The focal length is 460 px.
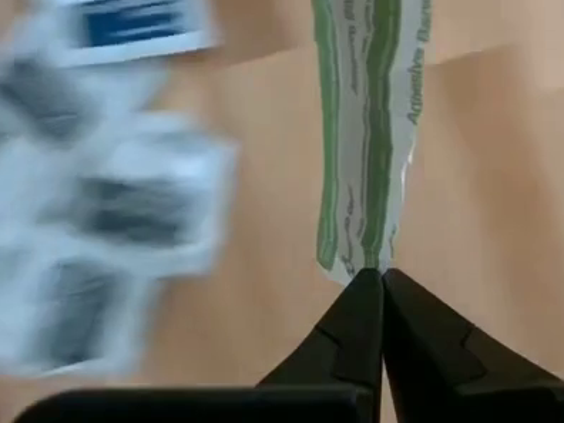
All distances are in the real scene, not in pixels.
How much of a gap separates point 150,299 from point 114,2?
103 mm

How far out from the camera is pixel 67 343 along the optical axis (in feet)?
0.535

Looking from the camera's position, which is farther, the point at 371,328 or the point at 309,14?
the point at 309,14

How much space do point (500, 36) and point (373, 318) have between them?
0.142 meters

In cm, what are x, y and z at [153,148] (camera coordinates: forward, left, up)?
(16.4, 4.3, 2.1)

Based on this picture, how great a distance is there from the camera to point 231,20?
16.9 centimetres

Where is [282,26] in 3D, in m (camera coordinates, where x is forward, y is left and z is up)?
(0.168, -0.001, 0.067)

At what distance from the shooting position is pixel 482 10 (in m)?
0.167

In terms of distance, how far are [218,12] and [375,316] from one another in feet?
0.438

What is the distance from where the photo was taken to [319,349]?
67mm

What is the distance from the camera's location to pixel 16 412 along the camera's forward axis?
0.164 m

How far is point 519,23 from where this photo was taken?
0.167 metres

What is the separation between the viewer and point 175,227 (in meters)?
0.164

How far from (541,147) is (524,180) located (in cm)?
1.5

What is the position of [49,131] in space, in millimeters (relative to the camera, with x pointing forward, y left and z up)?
(165, 77, 27)

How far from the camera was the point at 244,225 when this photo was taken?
16.5cm

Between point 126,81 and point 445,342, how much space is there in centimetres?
14.0

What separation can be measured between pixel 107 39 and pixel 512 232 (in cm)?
15.9

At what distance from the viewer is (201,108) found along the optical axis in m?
0.167

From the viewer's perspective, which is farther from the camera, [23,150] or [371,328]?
[23,150]

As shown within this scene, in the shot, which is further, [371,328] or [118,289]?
[118,289]
